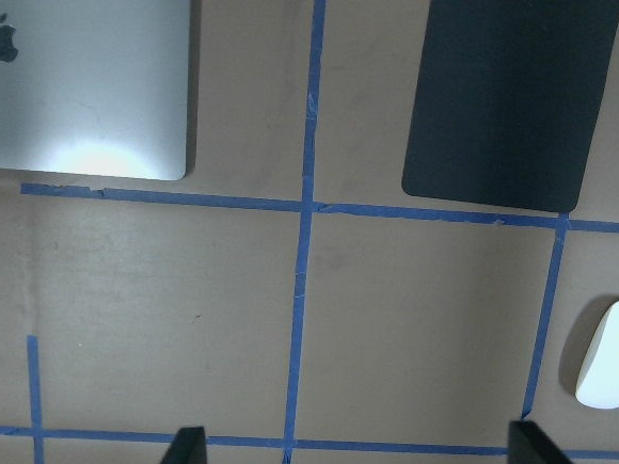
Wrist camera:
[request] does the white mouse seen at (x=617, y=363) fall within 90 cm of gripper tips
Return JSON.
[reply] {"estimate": true}
